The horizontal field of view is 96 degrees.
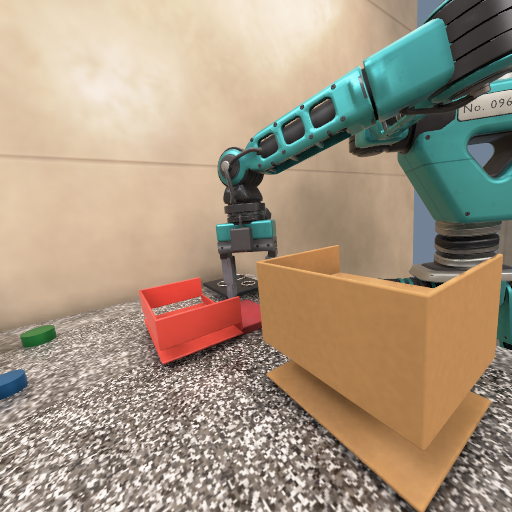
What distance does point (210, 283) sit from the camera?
53.2cm

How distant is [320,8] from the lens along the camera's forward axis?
2.334ft

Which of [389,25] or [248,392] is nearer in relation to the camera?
[248,392]

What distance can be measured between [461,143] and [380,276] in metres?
0.666

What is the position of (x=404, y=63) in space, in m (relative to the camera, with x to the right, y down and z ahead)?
(0.151, -0.195, 0.234)

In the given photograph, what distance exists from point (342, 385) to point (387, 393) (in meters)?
0.029

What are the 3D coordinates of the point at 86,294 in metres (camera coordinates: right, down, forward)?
(-0.334, 0.076, 0.454)

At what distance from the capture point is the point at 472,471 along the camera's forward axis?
0.130 m

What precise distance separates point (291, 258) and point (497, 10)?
10.87 inches

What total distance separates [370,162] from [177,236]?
0.812 meters

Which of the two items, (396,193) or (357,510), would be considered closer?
(357,510)

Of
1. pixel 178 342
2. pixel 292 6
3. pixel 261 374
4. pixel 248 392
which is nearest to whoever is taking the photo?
pixel 248 392

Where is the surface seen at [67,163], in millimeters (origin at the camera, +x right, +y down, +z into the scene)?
(-345, -169, 421)

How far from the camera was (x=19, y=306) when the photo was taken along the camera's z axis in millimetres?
403

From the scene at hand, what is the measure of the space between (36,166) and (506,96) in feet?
2.839

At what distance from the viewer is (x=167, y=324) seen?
244 millimetres

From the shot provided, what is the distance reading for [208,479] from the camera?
0.138 meters

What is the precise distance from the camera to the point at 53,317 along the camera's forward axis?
42.9 cm

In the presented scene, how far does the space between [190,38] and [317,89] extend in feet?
1.337

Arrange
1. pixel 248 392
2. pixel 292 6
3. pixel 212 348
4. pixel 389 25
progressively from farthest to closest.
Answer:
1. pixel 389 25
2. pixel 292 6
3. pixel 212 348
4. pixel 248 392

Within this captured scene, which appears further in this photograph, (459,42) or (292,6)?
(292,6)

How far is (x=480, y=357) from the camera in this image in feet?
0.463

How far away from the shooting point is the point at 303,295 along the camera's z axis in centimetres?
15.6
